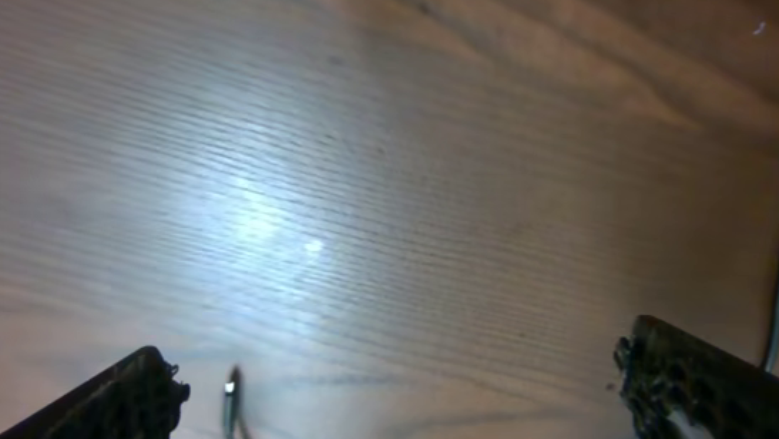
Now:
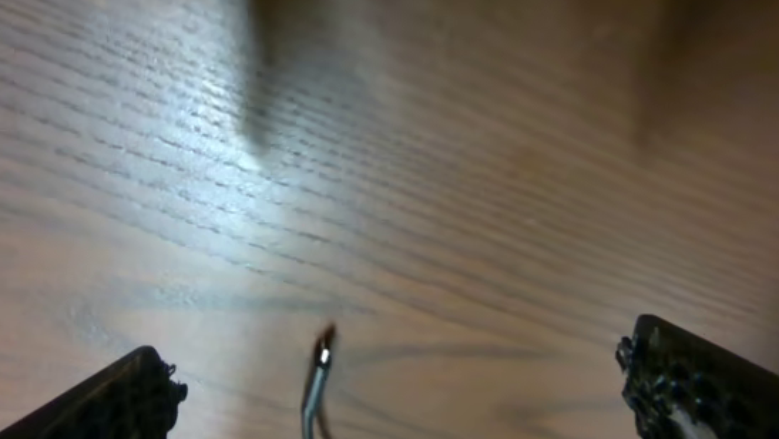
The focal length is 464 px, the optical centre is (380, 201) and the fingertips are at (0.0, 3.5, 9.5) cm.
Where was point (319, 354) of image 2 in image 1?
[225, 386]
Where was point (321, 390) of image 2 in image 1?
[237, 415]
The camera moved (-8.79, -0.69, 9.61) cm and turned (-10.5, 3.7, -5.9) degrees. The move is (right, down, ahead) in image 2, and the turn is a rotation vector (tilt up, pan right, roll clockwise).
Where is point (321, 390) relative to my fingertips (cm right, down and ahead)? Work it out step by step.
In image 1: (237, 415)
Lens distortion: small
Without the rotation = (237, 415) rotated by (10.5, -3.7, 5.9) degrees = (197, 306)
Disparity in x = 197 − 321 = -124 px
Pixels from centre = 197 − 380 = -183 px
Depth = (focal length × move right − pixels from centre × move ahead) ÷ disparity = (464 × (-8.79) − (-183) × 9.61) ÷ (-124) = (-4078.56 − (-1758.63)) ÷ (-124) = -2319.93 ÷ (-124) = 18.7 cm
Right of the camera = (x − centre x) × depth ÷ focal length = (321 − 380) × 18.7 ÷ 464 = -2.4 cm
Down from the camera = (y − centre y) × depth ÷ focal length = (390 − 201) × 18.7 ÷ 464 = 7.6 cm
From the fingertips = (right, down, depth) − fingertips = (-2.4, 7.6, 18.7) − (0.0, 3.5, 9.5) = (-2.4, 4.1, 9.2) cm
Would the fingertips close on that exact spot? no
